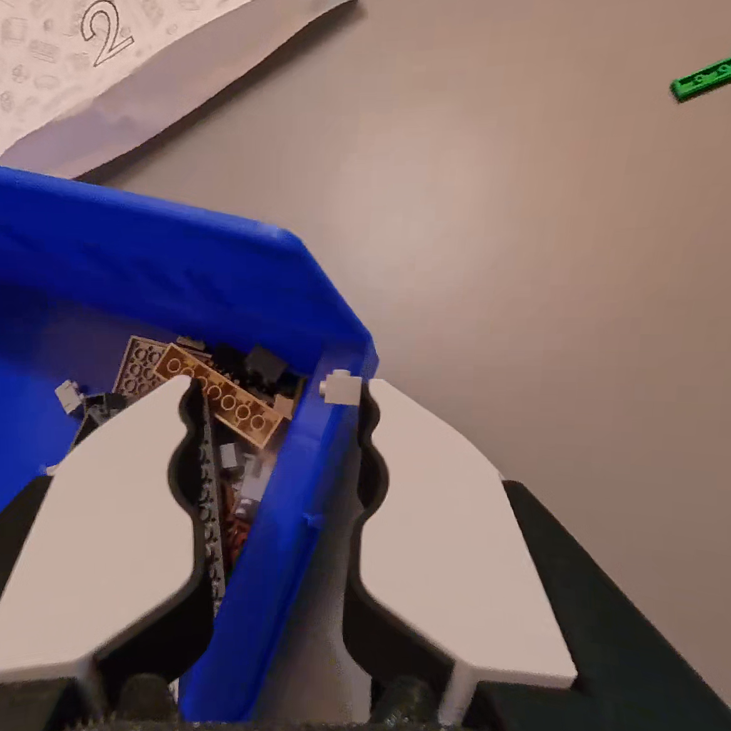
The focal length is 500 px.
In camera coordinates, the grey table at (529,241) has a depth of 0.227 m.
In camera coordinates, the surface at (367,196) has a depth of 0.246 m.
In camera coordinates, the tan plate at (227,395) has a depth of 0.206 m.
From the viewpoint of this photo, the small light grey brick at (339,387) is 0.165 m away.
